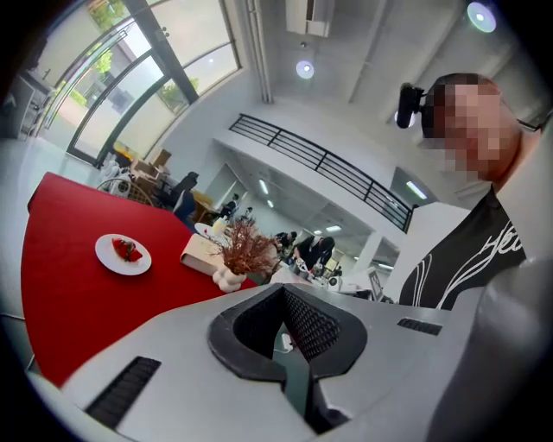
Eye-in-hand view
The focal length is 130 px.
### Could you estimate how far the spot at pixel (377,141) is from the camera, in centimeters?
326.3

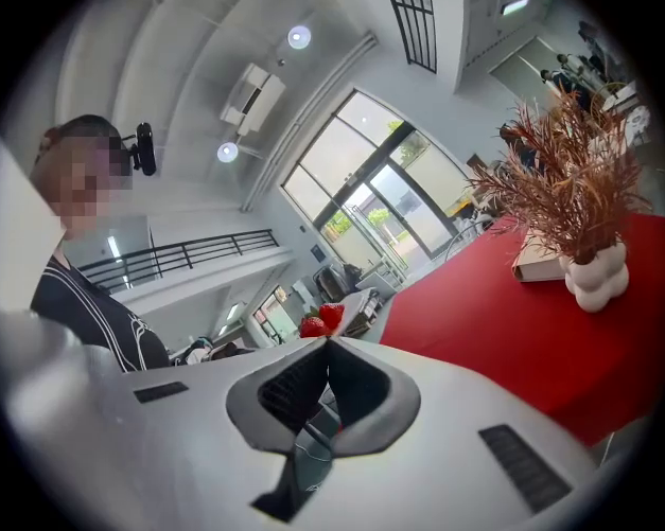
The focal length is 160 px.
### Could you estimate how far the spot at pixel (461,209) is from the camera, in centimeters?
253.3

